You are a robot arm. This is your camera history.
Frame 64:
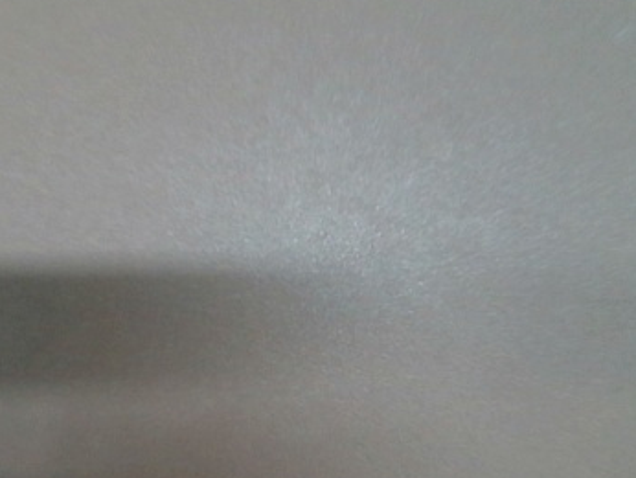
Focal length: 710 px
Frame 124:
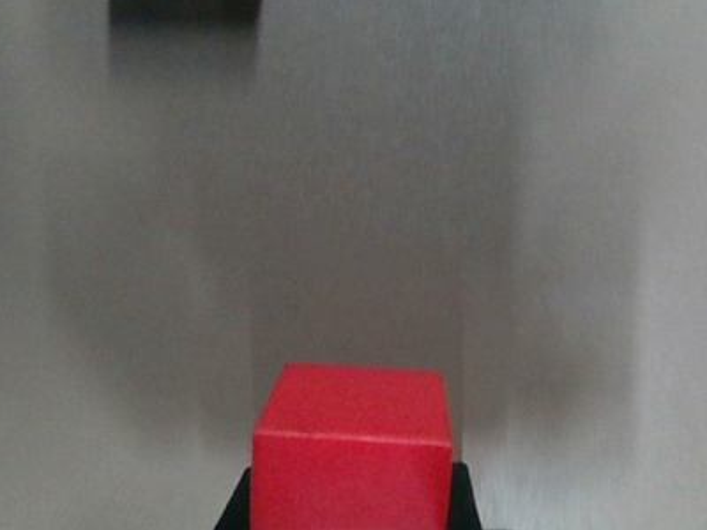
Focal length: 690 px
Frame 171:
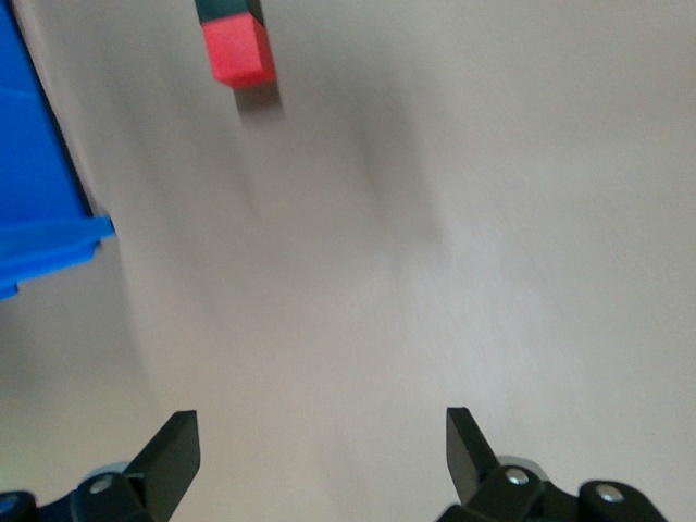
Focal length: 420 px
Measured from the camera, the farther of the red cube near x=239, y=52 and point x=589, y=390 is point x=589, y=390.
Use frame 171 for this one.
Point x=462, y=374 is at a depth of 33.5 centimetres.
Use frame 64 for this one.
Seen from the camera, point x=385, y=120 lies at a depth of 17.5 centimetres.
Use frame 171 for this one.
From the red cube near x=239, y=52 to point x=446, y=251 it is 19.7 centimetres.
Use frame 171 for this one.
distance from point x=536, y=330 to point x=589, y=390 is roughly 6.5 centimetres
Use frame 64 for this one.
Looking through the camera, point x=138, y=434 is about 16.3 centimetres away.
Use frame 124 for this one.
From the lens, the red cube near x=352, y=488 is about 11.6 centimetres away.
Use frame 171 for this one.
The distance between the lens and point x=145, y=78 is 32.2 centimetres.
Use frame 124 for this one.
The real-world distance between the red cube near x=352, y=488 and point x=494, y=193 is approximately 7.5 centimetres.
